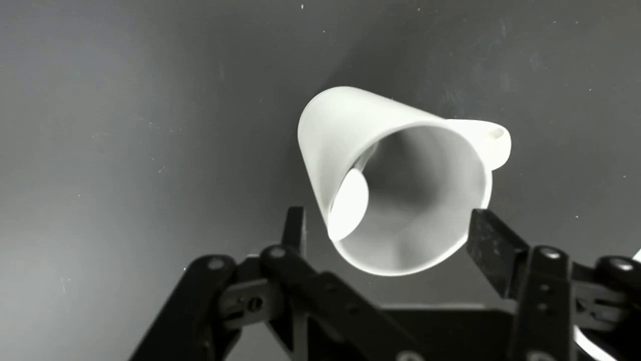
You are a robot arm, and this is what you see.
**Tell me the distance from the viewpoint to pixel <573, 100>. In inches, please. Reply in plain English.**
Depth: 13.2 inches.

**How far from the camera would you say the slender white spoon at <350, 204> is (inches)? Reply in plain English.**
The camera is 6.9 inches from the slender white spoon at <350, 204>.

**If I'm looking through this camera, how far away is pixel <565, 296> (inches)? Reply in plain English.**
Somewhere near 3.6 inches.

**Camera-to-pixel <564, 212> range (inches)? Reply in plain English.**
The depth is 15.4 inches.

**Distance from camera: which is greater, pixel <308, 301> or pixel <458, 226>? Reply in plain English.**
The farther one is pixel <458, 226>.

